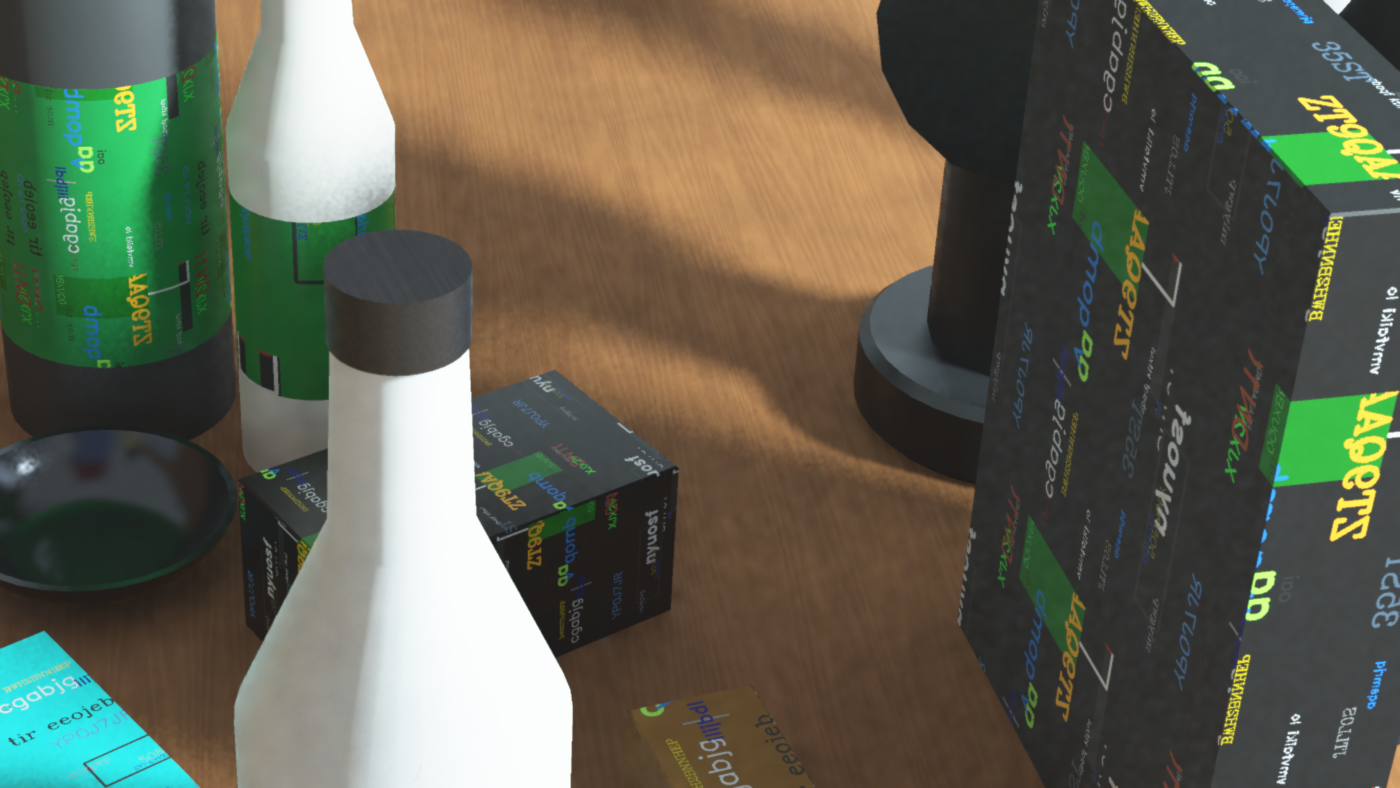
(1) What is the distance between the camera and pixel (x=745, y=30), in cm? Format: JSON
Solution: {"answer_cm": 134.4}
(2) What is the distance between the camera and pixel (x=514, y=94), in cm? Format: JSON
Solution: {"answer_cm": 126.7}
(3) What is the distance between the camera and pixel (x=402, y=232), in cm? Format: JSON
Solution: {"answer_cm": 53.3}
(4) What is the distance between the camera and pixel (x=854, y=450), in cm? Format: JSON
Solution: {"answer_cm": 101.7}
